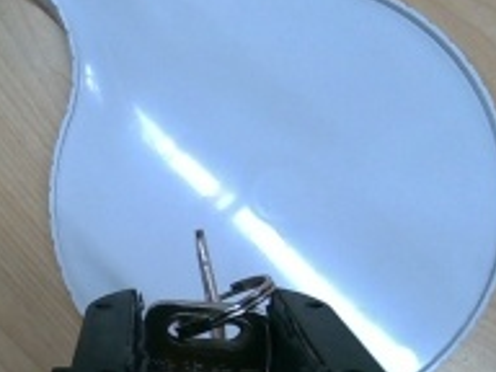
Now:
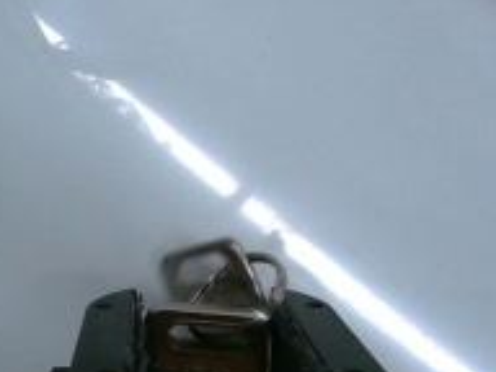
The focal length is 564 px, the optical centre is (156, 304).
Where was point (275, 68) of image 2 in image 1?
[283, 61]
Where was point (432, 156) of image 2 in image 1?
[372, 118]
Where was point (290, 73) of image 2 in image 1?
[292, 64]
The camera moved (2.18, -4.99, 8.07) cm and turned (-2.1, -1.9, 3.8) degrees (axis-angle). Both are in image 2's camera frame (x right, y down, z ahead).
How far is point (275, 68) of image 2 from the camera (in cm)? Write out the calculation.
In image 1: (283, 61)
Lens distortion: small
Corrected for the turn = (283, 61) rotated by (2.1, 1.9, -3.8) degrees = (288, 25)
Disparity in y = 25 - 68 = -43 px
Pixels from centre = 25 - 304 = -279 px
Depth = (focal length * move down - pixels from centre * move ahead) / disparity = (564 * (-4.99) - (-279) * 8.07) / (-43) = (-2814.36 - (-2251.53)) / (-43) = -562.83 / (-43) = 13.1 cm
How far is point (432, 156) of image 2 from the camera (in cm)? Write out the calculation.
In image 1: (372, 118)
Lens distortion: small
Corrected for the turn = (372, 118) rotated by (2.1, 1.9, -3.8) degrees = (383, 77)
Disparity in y = 77 - 156 = -79 px
Pixels from centre = 77 - 304 = -227 px
Depth = (focal length * move down - pixels from centre * move ahead) / disparity = (564 * (-4.99) - (-227) * 8.07) / (-79) = (-2814.36 - (-1831.89)) / (-79) = -982.47 / (-79) = 12.4 cm
